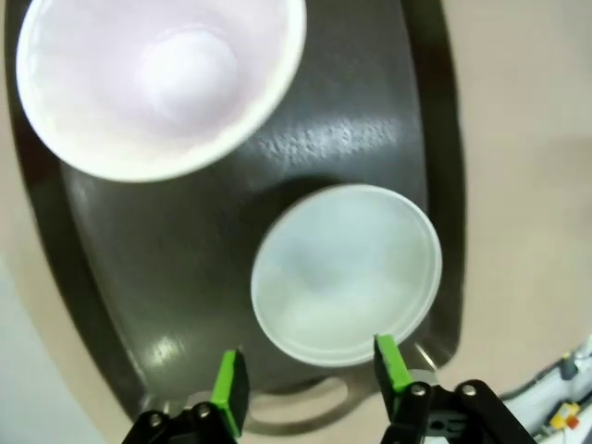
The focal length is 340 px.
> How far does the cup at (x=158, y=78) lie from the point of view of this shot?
Maybe 17.8 cm.
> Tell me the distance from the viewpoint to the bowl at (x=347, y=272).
Roughly 23.3 cm from the viewpoint.
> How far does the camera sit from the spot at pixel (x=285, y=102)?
It's roughly 19.9 cm from the lens.
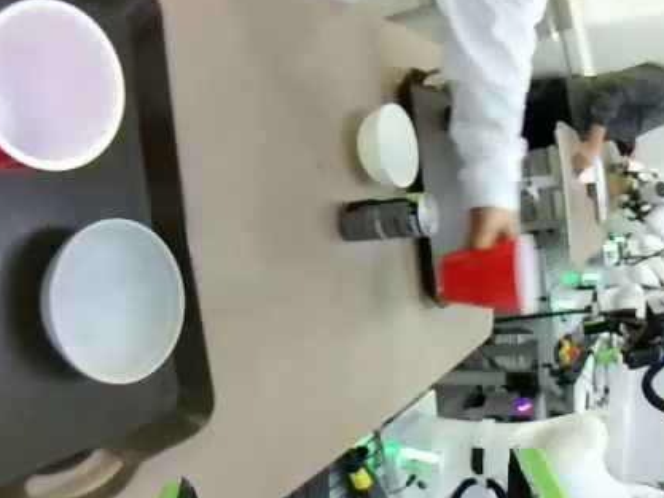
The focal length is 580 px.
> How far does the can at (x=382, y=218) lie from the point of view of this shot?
Maybe 66.9 cm.
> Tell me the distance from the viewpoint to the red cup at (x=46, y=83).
Roughly 33.6 cm from the viewpoint.
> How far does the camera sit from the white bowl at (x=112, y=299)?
It's roughly 42.0 cm from the lens.
